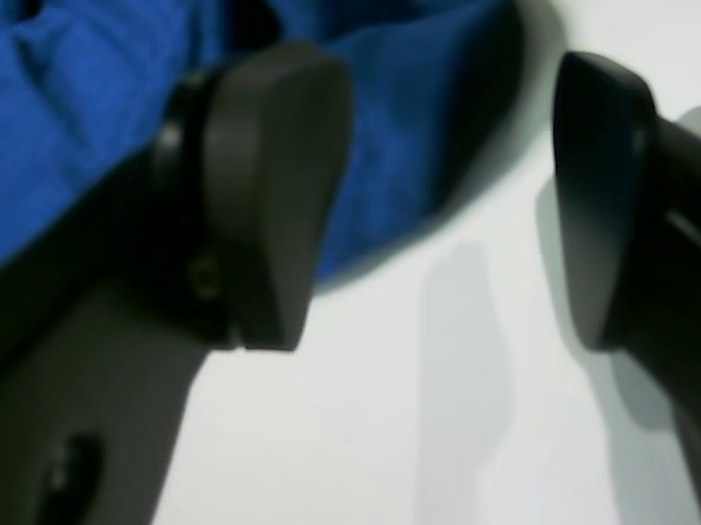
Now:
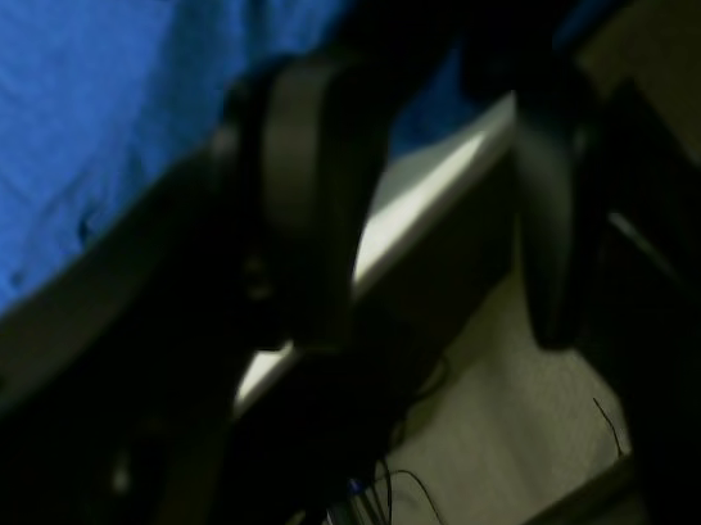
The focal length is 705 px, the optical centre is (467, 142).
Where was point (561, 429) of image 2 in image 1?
out of view
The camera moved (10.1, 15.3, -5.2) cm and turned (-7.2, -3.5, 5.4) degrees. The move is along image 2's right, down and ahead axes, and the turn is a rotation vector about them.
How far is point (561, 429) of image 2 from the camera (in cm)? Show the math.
In image 1: out of view, so can't triangulate
Depth by eye ≈ 101.7 cm
